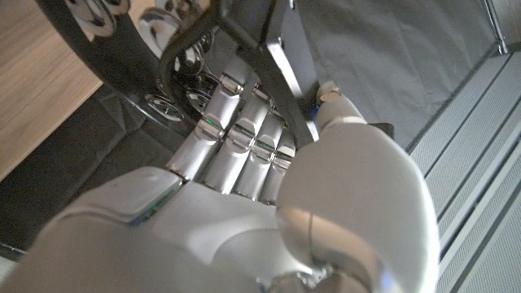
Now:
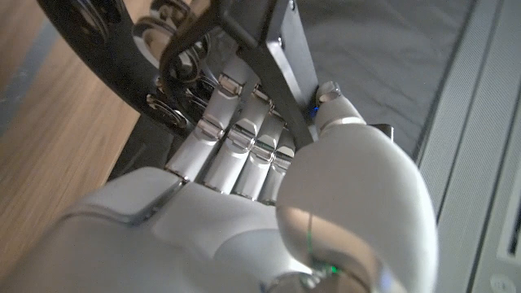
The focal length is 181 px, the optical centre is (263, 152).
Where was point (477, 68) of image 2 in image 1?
[458, 127]
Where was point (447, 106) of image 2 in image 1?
[423, 150]
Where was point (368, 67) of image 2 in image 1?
[373, 87]
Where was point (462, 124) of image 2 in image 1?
[429, 170]
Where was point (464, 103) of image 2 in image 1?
[437, 153]
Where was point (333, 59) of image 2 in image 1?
[346, 67]
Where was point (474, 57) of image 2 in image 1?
[460, 116]
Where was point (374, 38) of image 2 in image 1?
[388, 63]
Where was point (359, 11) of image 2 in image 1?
[384, 31]
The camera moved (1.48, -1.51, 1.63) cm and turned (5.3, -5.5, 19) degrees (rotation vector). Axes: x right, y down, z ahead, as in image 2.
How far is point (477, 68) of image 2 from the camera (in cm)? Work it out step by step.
In image 1: (458, 127)
Lens distortion: small, but non-square pixels can throw off triangulation
Estimated depth ≈ 112.3 cm
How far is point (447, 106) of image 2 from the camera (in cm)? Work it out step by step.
In image 1: (423, 150)
Lens distortion: small
Without the rotation = (423, 150) rotated by (-5.3, 5.5, -19) degrees = (447, 108)
Shift in y = 108 - 106 = 2 px, too small to triangulate
Estimated depth ≈ 108.4 cm
